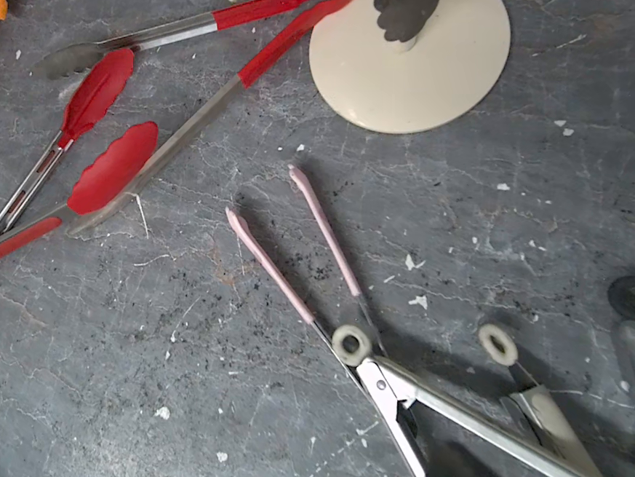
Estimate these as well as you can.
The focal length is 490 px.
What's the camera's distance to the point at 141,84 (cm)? ~42.0 centimetres.
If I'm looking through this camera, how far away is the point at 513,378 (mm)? ~337 millimetres.
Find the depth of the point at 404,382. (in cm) ~31.4 centimetres.
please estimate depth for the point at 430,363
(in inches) ~13.8 inches.
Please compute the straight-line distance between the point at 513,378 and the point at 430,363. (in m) ~0.044 metres.
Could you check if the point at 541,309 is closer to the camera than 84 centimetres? Yes.
